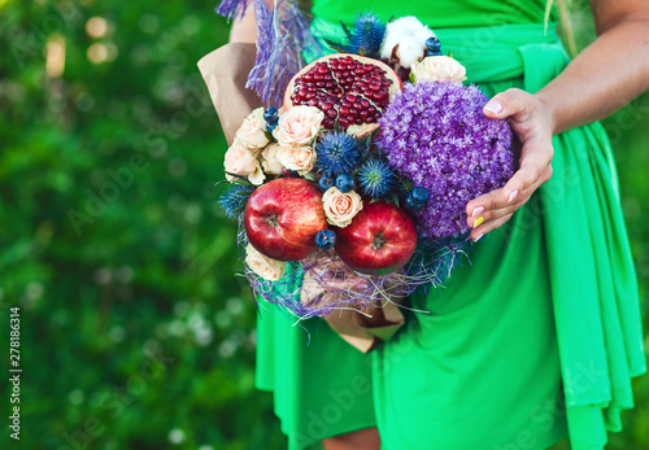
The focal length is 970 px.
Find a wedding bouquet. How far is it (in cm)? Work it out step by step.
Position in the image: (364, 173)
Endpoints: (268, 300), (449, 56)
Apparent size = √((449 - 268)² + (300 - 56)²) = 304 px
Actual size ≈ 25.9 cm
Depth = focal length · actual size / apparent size = 970 · 25.9 / 304 = 82.6 cm
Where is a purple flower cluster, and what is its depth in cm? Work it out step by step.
Position in the image: (445, 149)
Endpoints: (426, 82), (467, 230)
Apparent size = √((467 - 426)² + (230 - 82)²) = 154 px
Actual size ≈ 12.9 cm
Depth = focal length · actual size / apparent size = 970 · 12.9 / 154 = 81.3 cm
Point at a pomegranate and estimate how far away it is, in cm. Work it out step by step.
Position in the image: (345, 91)
Endpoints: (287, 88), (399, 90)
Apparent size = √((399 - 287)² + (90 - 88)²) = 112 px
Actual size ≈ 9.8 cm
Depth = focal length · actual size / apparent size = 970 · 9.8 / 112 = 84.9 cm
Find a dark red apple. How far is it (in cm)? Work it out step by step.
Position in the image: (377, 239)
Endpoints: (339, 256), (413, 223)
Apparent size = √((413 - 339)² + (256 - 223)²) = 81 px
Actual size ≈ 6.8 cm
Depth = focal length · actual size / apparent size = 970 · 6.8 / 81 = 81.4 cm
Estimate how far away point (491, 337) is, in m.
0.948
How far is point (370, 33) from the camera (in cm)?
87.8
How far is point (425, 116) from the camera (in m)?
0.809
